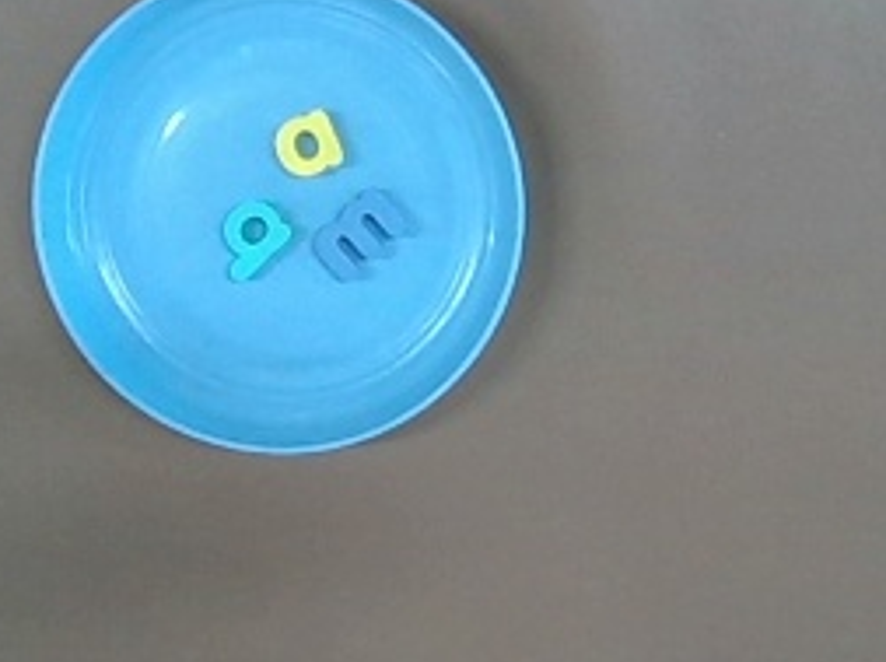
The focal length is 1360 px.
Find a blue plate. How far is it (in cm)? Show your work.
Pixel: (278, 187)
Opposite edges: (36, 206), (523, 206)
Size in the image = 523 - 36 = 487 px
Physical size: about 19.7 cm
Depth = focal length * physical size / size in the image = 1360 * 19.7 / 487 = 55.0 cm
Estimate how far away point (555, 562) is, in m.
0.580
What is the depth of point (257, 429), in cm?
56.1
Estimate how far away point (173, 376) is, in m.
0.567
